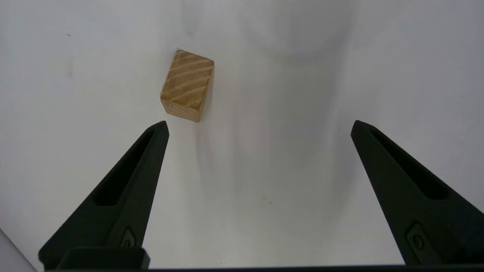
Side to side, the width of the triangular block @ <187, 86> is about 3 cm.
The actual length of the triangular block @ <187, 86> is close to 5 cm.
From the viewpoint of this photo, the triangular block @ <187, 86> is 16 cm away.
